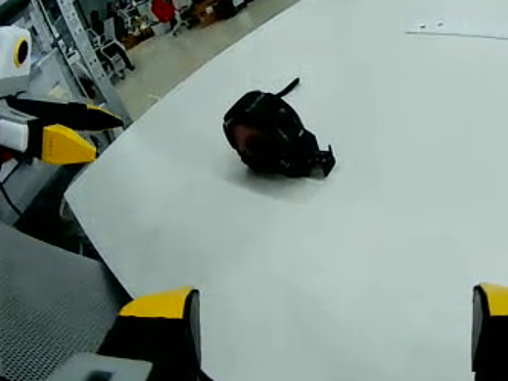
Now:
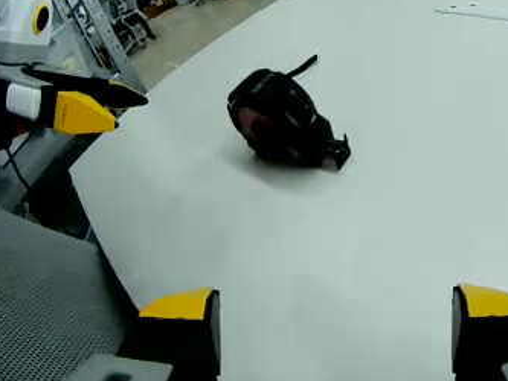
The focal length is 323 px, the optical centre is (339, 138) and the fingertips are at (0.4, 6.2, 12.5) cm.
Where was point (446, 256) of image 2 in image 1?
[438, 259]
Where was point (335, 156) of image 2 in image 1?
[322, 165]
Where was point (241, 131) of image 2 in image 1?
[236, 147]
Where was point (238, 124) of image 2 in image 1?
[233, 140]
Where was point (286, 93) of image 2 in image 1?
[276, 111]
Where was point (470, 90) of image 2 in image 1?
[445, 101]
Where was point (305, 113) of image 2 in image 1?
[294, 128]
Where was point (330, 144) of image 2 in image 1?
[316, 154]
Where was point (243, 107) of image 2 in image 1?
[238, 125]
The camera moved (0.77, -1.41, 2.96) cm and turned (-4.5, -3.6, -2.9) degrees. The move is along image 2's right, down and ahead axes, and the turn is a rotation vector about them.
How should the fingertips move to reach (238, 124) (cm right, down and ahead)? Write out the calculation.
Match in image 1: (233, 140)
Lens distortion: small
Corrected for the turn = (233, 140) rotated by (4.5, 3.6, 2.9) degrees = (255, 110)
Parallax in x = 255 - 238 = 17 px
Pixels from centre = 255 - 339 = -84 px
Depth = (focal length * move right - pixels from centre * move ahead) / parallax = (323 * 0.77 - (-84) * 2.96) / 17 = (248.71 - (-248.64)) / 17 = 497.35 / 17 = 29.3 cm
Right of the camera: about -9.5 cm
Down from the camera: about -1.4 cm
From the fingertips = (right, down, depth) - fingertips = (-9.5, -1.4, 29.3) - (0.4, 6.2, 12.5) = (-9.9, -7.6, 16.8) cm
Is that point where the fingertips would close? no
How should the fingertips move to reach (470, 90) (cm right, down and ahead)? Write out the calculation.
Match in image 1: (445, 101)
Lens distortion: too large to triangulate
Depth by eye: about 32.5 cm
Right of the camera: about 14.1 cm
Down from the camera: about -5.2 cm
From the fingertips = (right, down, depth) - fingertips = (14.1, -5.2, 32.5) - (0.4, 6.2, 12.5) = (13.7, -11.4, 20.0) cm
Is that point where the fingertips would close? no
